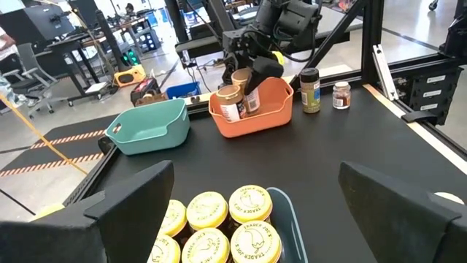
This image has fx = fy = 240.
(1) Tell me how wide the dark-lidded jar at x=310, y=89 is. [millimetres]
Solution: The width across the dark-lidded jar at x=310, y=89 works out to 45mm.
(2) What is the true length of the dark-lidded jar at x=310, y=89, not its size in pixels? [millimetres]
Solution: Physically, the dark-lidded jar at x=310, y=89 is about 115mm in length.
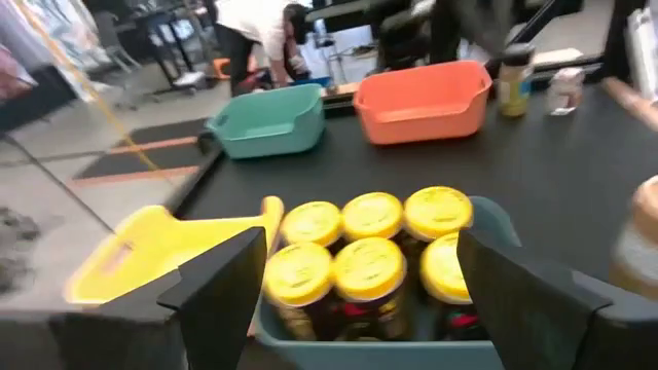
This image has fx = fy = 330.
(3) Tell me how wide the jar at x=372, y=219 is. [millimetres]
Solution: The width across the jar at x=372, y=219 works out to 49mm.
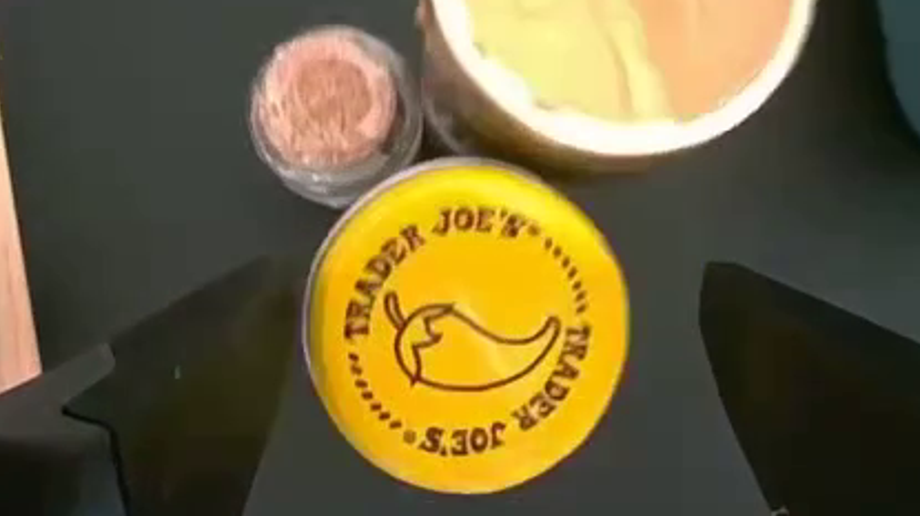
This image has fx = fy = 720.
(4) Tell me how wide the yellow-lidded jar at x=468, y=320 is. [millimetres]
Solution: The width across the yellow-lidded jar at x=468, y=320 works out to 48mm.
